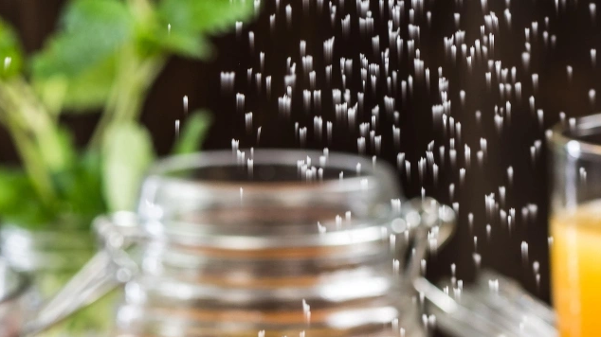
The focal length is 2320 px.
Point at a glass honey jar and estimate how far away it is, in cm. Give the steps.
Position in the image: (266, 280)
Endpoints: (76, 292), (443, 240)
Apparent size = sqrt((443 - 76)^2 + (292 - 240)^2) = 371 px
True size ≈ 9.2 cm
Depth = focal length * true size / apparent size = 2320 * 9.2 / 371 = 57.5 cm
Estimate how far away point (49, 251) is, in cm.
69.4
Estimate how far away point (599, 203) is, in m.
0.546
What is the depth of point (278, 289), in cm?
57.5
